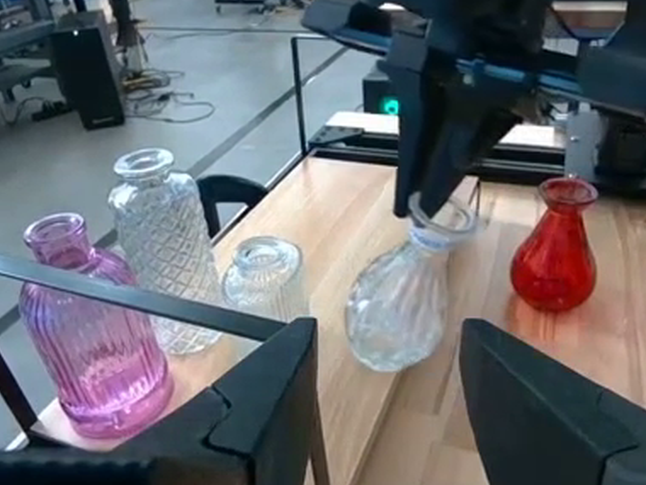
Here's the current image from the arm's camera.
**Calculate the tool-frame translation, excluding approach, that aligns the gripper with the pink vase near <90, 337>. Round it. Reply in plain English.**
Move 0.15 m left and 0.09 m down.

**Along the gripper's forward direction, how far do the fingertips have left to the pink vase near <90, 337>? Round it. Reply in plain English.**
0.16 m more.

